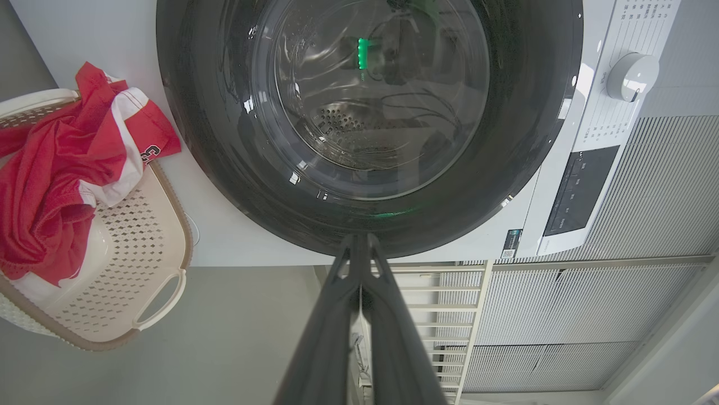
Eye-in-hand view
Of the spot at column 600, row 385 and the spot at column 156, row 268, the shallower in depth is the spot at column 156, row 268.
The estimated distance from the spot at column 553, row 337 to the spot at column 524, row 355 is 32 cm.
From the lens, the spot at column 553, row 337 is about 208 cm away.
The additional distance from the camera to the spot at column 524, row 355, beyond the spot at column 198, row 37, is 197 cm.
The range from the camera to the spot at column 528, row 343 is 217 cm.
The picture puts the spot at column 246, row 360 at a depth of 92 cm.
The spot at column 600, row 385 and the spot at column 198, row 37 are 372 cm apart.
